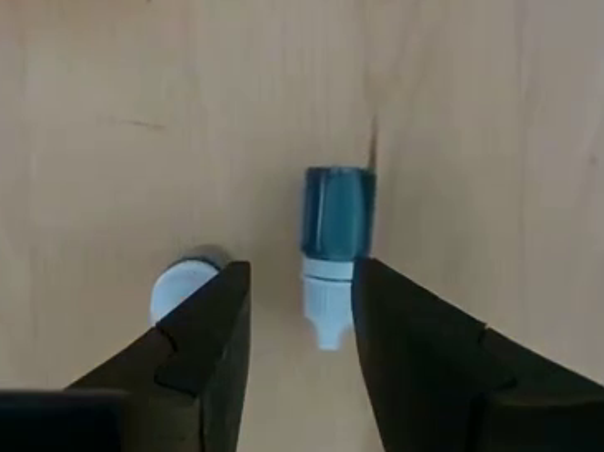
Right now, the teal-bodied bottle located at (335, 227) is 0.026 m from the gripper tips.
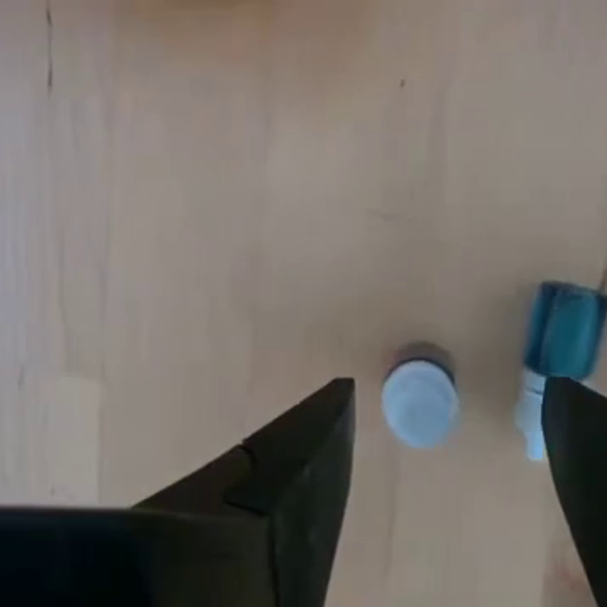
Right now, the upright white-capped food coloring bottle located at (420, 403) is 0.009 m from the gripper tips.
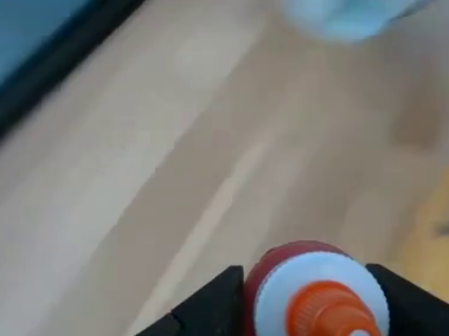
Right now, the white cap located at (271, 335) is 0.035 m from the gripper tips.
